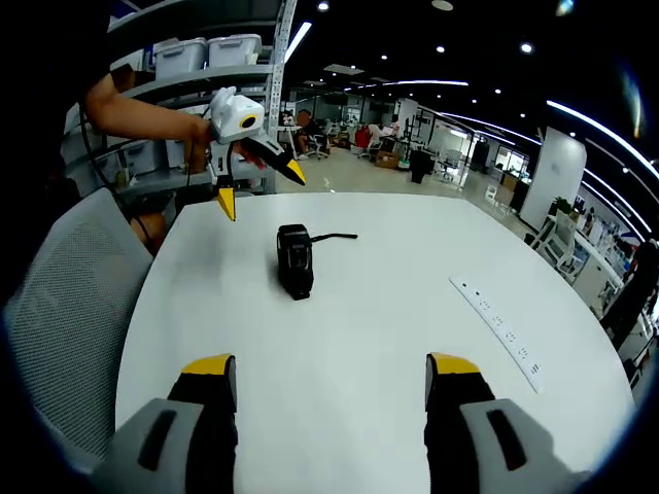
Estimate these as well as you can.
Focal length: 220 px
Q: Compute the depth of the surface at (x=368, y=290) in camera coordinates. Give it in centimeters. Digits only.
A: 34.2
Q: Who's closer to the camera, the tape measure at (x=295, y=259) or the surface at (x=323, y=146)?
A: tape measure at (x=295, y=259)
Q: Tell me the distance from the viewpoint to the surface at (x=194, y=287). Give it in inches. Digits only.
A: 11.7
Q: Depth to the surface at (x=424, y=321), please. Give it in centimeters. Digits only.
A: 29.8
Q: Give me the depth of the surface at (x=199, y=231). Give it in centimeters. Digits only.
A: 42.8
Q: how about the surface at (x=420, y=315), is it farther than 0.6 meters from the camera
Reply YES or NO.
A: NO
